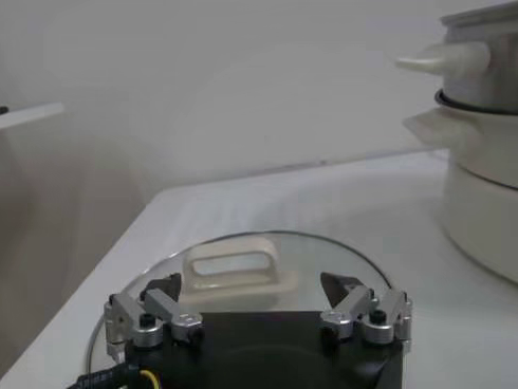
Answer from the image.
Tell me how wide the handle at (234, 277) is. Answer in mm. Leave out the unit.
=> 44
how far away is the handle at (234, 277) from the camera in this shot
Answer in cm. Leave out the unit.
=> 32.2
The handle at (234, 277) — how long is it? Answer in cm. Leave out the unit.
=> 8.5
